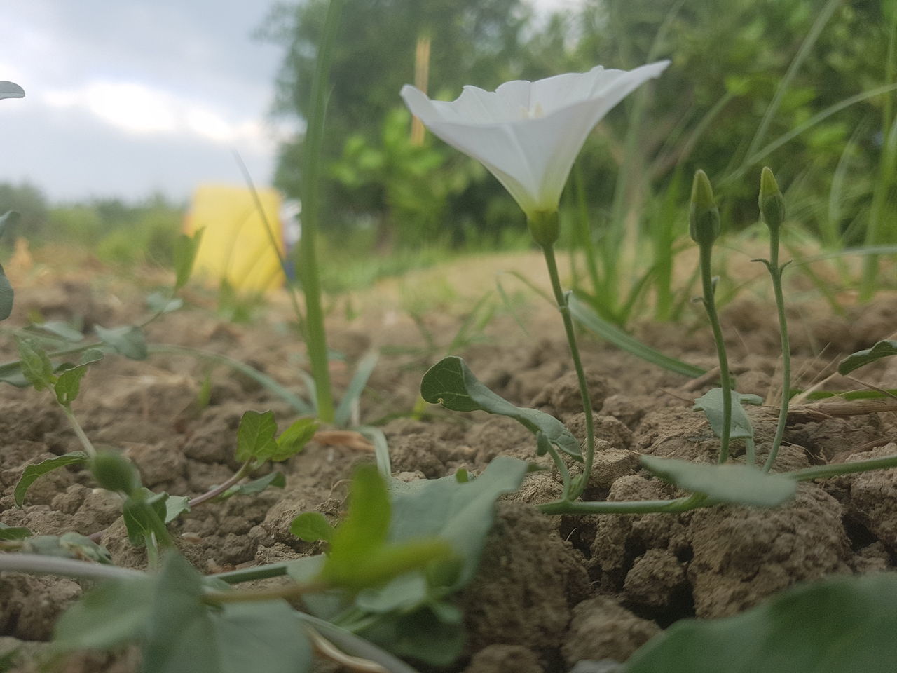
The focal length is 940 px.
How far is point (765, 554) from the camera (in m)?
0.086
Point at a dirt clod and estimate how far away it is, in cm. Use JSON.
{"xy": [605, 631], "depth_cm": 8.0}
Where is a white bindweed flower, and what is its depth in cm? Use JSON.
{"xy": [529, 125], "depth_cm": 8.1}
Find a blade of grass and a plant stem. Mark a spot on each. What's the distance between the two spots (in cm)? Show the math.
Blade of grass: at (628, 341), depth ≈ 14.6 cm
Plant stem: at (576, 366), depth ≈ 8.9 cm
Difference across the image ≈ 1.6 cm
Depth difference = 14.6 - 8.9 = 5.7 cm
Total distance = sqrt(difference across the image^2 + depth difference^2) = sqrt(1.6^2 + 5.7^2) = 5.9 cm
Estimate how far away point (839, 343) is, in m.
0.175
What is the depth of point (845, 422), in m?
0.114
